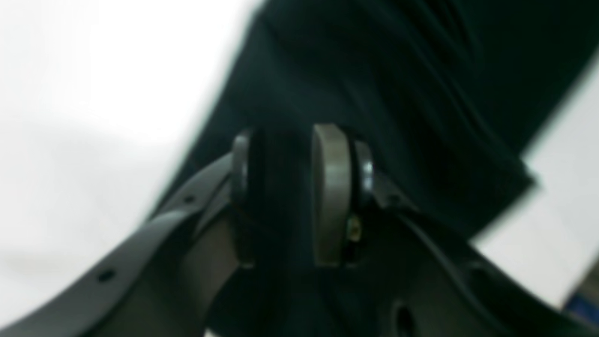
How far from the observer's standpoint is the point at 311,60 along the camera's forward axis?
0.557 feet

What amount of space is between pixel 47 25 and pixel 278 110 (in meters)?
0.138

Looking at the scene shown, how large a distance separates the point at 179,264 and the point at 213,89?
0.124 m

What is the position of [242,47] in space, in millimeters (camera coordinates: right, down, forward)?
(-30, -63, 169)

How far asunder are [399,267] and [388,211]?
1.3 cm

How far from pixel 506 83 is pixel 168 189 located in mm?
198

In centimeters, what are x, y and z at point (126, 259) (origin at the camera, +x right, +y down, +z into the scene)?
(-3.4, 1.8, 6.4)

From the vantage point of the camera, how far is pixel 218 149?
0.579 feet

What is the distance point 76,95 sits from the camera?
181 millimetres

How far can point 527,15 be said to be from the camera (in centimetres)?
17.3

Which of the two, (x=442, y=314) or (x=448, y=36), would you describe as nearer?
(x=442, y=314)

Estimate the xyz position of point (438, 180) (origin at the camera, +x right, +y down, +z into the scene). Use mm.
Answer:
(78, 7, 183)

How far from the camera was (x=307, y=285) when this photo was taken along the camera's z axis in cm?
19.0

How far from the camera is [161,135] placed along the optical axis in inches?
7.16

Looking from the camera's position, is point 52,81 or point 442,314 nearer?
point 442,314

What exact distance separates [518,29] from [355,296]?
173 mm

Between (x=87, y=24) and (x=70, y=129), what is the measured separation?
0.059m

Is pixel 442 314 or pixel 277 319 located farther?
pixel 277 319

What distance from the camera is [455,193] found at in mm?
184

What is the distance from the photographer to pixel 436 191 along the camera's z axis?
0.184 m

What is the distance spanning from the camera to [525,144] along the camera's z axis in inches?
7.19
